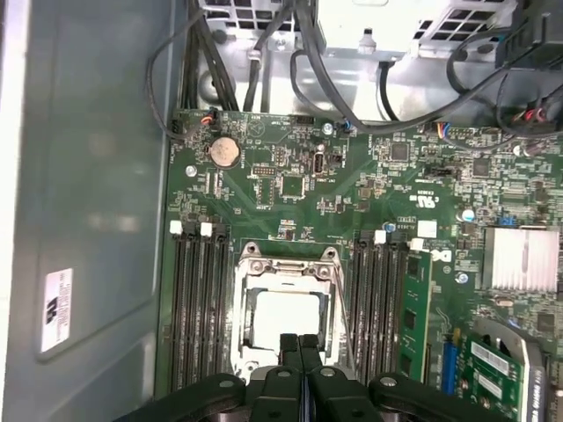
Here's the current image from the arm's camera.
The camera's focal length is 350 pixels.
Question: What's the distance to the spot at <123, 153> from the camera position? Answer in centimetres.
Answer: Its depth is about 18.4 cm.

Question: Tell me the distance from the viewpoint to the cpu cover at <288, 269>. Answer in centimetres.
Answer: Its depth is about 23.9 cm.

Question: How far off is the spot at <17, 127> from whoever took this picture? Answer in centimetres.
Answer: 9.9 cm, roughly.

